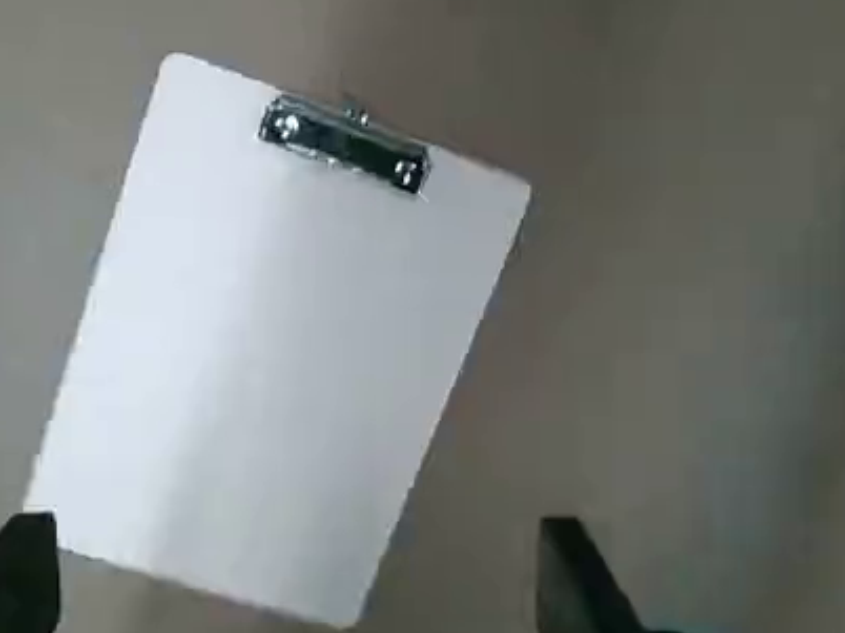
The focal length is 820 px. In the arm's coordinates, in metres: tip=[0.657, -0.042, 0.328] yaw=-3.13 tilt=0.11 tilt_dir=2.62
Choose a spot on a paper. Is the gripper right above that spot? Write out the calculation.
Paper: at (272, 360)
Spot straight below the gripper: (290, 250)
Error right in the picture ≈ -0.012 m
Error up in the picture ≈ -0.066 m
Picture right, in the arm's axes = (cos(yaw), sin(yaw)) = (cos(-3.13), sin(-3.13)) = (-1.000, -0.012)
Picture up, in the arm's axes = (-sin(yaw), cos(yaw)) = (0.012, -1.000)
Move = error right * picture right + error up * picture up = -0.012 * (-1.000, -0.012) + (-0.066) * (0.012, -1.000) = (0.011, 0.066) m
New position = tip + move = (0.657, -0.042) + (0.011, 0.066) = (0.668, 0.024) m
Distance to move = sqrt(0.011^2 + 0.066^2) = 0.067 m
Lined up (within 0.02 m)? 0.067 >= 0.02, so no
